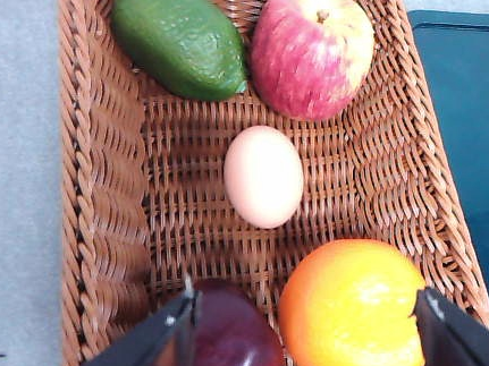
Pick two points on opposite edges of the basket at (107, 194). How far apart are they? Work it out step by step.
True span ~ 19.8 cm
Edge pixels: (63, 149), (432, 109)
Apparent span = sqrt((432 - 63)**2 + (149 - 109)**2) = 371 px
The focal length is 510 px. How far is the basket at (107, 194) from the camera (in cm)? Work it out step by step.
Distance = focal length * true span / apparent span = 510 * 19.8 / 371 = 27.2 cm
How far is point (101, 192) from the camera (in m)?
0.242
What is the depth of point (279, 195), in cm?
27.2
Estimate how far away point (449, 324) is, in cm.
10.4
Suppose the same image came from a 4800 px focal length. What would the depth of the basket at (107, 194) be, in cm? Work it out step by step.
Distance = focal length * true span / apparent span = 4800 * 19.8 / 371 = 256.2 cm
